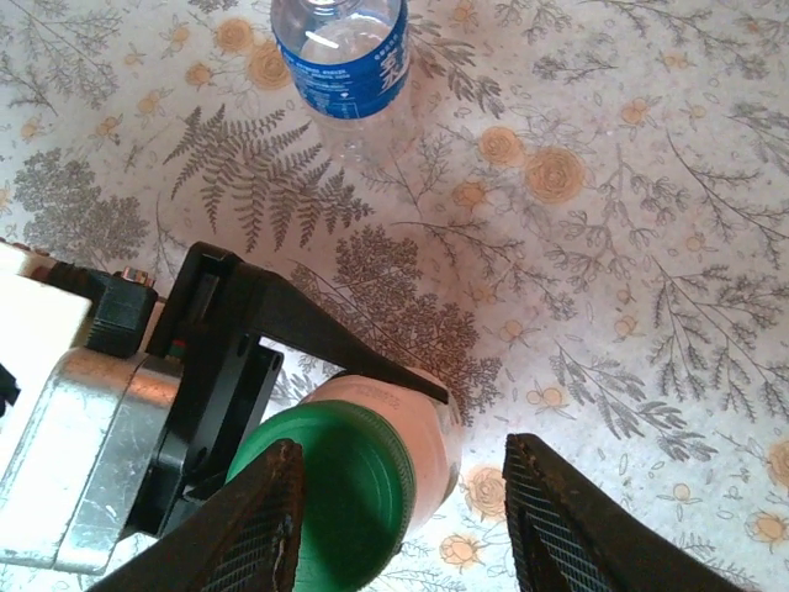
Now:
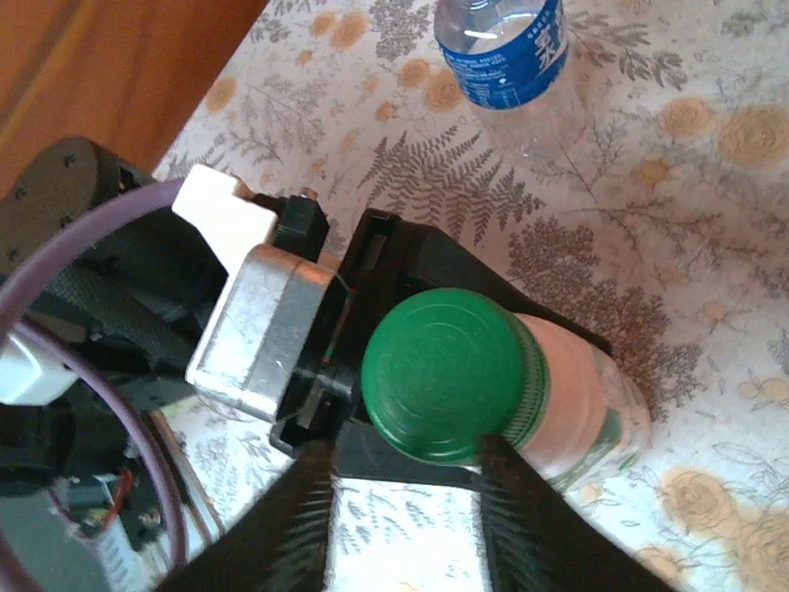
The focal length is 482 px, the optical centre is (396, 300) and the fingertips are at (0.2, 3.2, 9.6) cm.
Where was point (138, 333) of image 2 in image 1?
out of view
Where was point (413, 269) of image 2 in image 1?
[255, 324]
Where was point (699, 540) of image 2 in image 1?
[491, 524]
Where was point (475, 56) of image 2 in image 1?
[318, 65]
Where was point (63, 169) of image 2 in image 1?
out of view
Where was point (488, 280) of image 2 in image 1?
[336, 336]
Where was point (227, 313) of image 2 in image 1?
[25, 457]
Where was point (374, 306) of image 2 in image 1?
[209, 367]
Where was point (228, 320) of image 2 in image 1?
[29, 464]
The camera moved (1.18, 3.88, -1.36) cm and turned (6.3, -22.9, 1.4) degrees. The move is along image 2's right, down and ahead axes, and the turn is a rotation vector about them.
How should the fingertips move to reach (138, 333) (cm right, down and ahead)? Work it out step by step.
Same point in image 1: out of view, so can't triangulate
Depth by eye ≈ 17.5 cm
Right of the camera = (x − centre x) × depth ÷ focal length = (138 − 396) × 17.5 ÷ 482 = -9.4 cm
Down from the camera = (y − centre y) × depth ÷ focal length = (333 − 300) × 17.5 ÷ 482 = 1.2 cm
Offset = (right, down, depth) − fingertips = (-9.4, 1.2, 17.5) − (0.2, 3.2, 9.6) = (-9.6, -2.0, 7.9) cm
If I closed now, would that point be between the fingertips? no
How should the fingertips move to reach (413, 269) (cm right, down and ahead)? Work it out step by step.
Same point in image 1: (255, 324)
Lens distortion: small
Without the rotation = (255, 324) rotated by (-6.3, 22.9, -1.4) degrees = (453, 378)
Disparity in y = 378 − 269 = 109 px
Pixels from centre = 378 − 300 = 78 px
Depth = (focal length × move down − pixels from centre × move ahead) ÷ disparity = (482 × 3.88 − 78 × (-1.36)) ÷ 109 = (1870.16 − (-106.08)) ÷ 109 = 1976.24 ÷ 109 = 18.1 cm
Right of the camera = (x − centre x) × depth ÷ focal length = (413 − 396) × 18.1 ÷ 482 = 0.6 cm
Down from the camera = (y − centre y) × depth ÷ focal length = (269 − 300) × 18.1 ÷ 482 = -1.2 cm
Offset = (right, down, depth) − fingertips = (0.6, -1.2, 18.1) − (0.2, 3.2, 9.6) = (0.4, -4.4, 8.5) cm
If I closed now, would that point be between the fingertips? no
